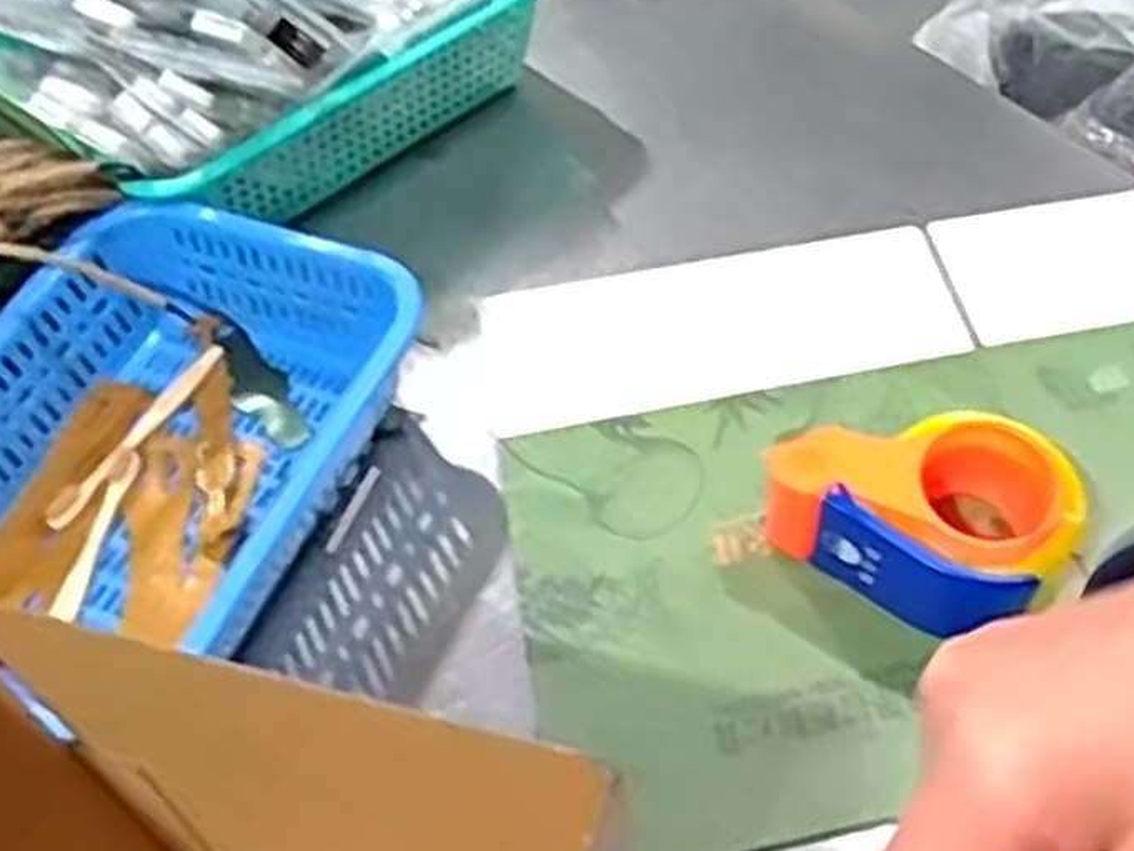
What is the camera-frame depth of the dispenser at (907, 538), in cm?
73.0
